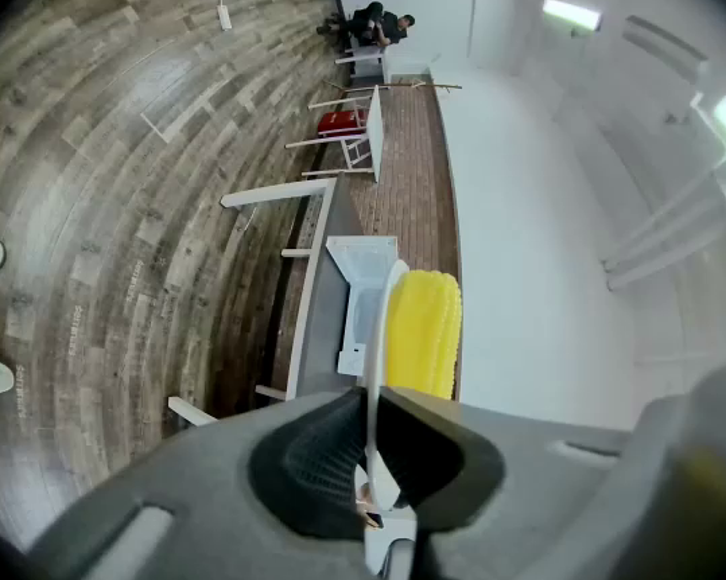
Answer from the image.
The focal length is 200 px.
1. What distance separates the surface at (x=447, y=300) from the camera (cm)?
13.6
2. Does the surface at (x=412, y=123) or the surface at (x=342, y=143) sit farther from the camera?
surface at (x=412, y=123)
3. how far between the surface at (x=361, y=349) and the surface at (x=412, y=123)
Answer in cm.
267.1
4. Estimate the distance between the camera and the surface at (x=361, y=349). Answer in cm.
91.4
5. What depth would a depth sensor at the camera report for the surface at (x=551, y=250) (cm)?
119.5
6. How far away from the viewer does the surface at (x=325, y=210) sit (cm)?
77.3
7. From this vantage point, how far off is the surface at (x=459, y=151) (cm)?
162.4
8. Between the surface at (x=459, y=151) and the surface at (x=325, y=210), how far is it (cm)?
171.9
